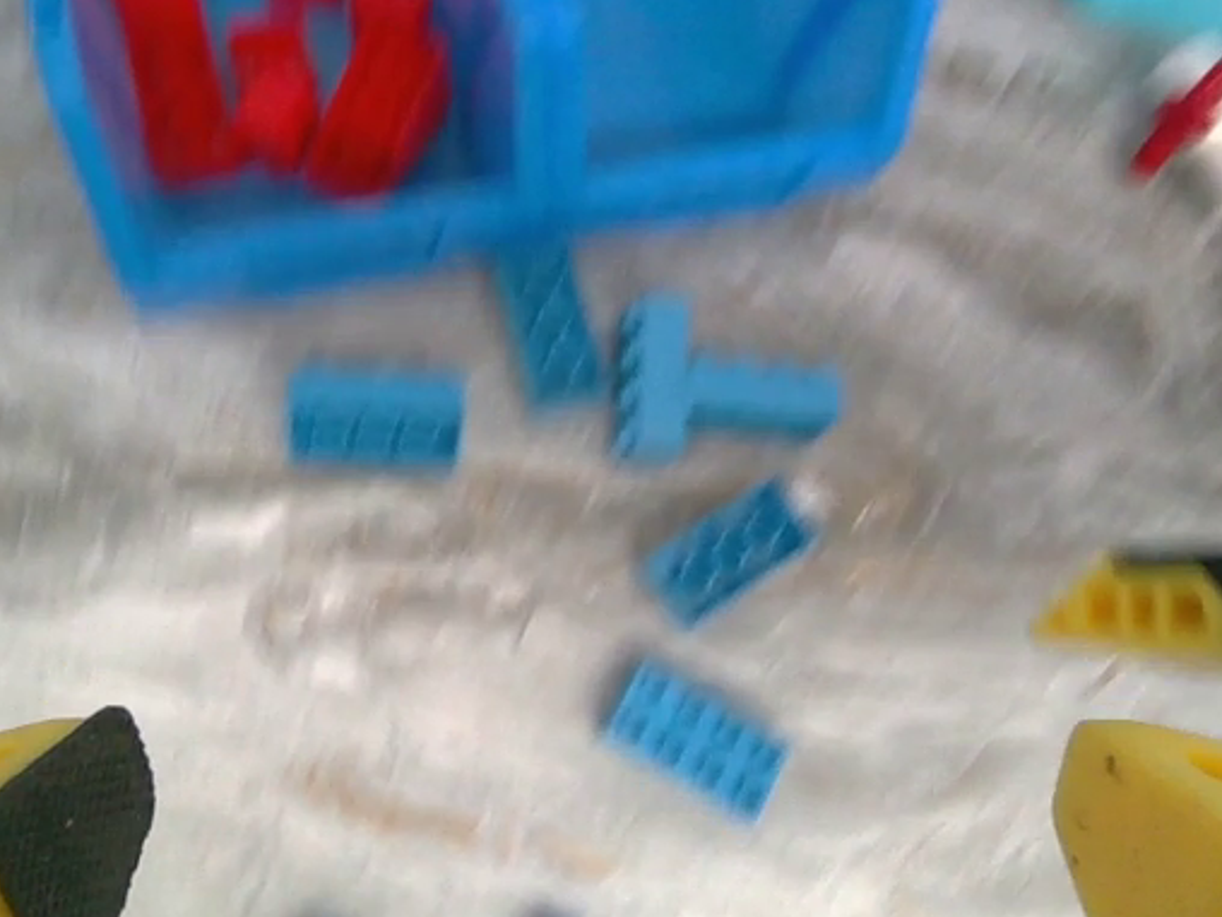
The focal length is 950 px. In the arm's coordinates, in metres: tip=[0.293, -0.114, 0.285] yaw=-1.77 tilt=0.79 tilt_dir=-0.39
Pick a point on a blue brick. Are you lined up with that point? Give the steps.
Blue brick: pixel (672, 723)
Where the gripper would land if lowered vertically: (456, 747)
Error right in the image ≈ 0.077 m
Error up in the image ≈ 0.008 m
Image right, in the arm's axes = (cos(yaw), sin(yaw)) = (cos(-1.77), sin(-1.77)) = (-0.198, -0.980)
Image up, in the arm's axes = (-sin(yaw), cos(yaw)) = (0.980, -0.198)
Move = error right × image right + error up × image up = 0.077 × (-0.198, -0.980) + 0.008 × (0.980, -0.198) = (-0.007, -0.077) m
New position = tip + move = (0.293, -0.114) + (-0.007, -0.077) = (0.286, -0.191) m
Distance to move = √((-0.007)² + (-0.077)²) = 0.077 m
Lined up (within 0.02 m)? 0.077 ≥ 0.02, so no
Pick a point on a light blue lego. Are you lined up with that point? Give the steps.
Light blue lego: pixel (393, 422)
Where the gripper would land if lowered vertically: (456, 747)
Error right in the image ≈ -0.029 m
Error up in the image ≈ 0.113 m
Image right, in the arm's axes = (cos(yaw), sin(yaw)) = (cos(-1.77), sin(-1.77)) = (-0.198, -0.980)
Image up, in the arm's axes = (-sin(yaw), cos(yaw)) = (0.980, -0.198)
Move = error right × image right + error up × image up = -0.029 × (-0.198, -0.980) + 0.113 × (0.980, -0.198) = (0.116, 0.006) m
New position = tip + move = (0.293, -0.114) + (0.116, 0.006) = (0.409, -0.108) m
Distance to move = √(0.116² + 0.006²) = 0.116 m
Lined up (within 0.02 m)? 0.116 ≥ 0.02, so no
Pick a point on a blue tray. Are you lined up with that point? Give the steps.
Blue tray: pixel (689, 20)
Where the gripper would land if lowered vertically: (456, 747)
Error right in the image ≈ 0.096 m
Error up in the image ≈ 0.329 m
Image right, in the arm's axes = (cos(yaw), sin(yaw)) = (cos(-1.77), sin(-1.77)) = (-0.198, -0.980)
Image up, in the arm's axes = (-sin(yaw), cos(yaw)) = (0.980, -0.198)
Move = error right × image right + error up × image up = 0.096 × (-0.198, -0.980) + 0.329 × (0.980, -0.198) = (0.303, -0.159) m
New position = tip + move = (0.293, -0.114) + (0.303, -0.159) = (0.596, -0.273) m
Distance to move = √(0.303² + (-0.159)²) = 0.342 m
Lined up (within 0.02 m)? 0.342 ≥ 0.02, so no
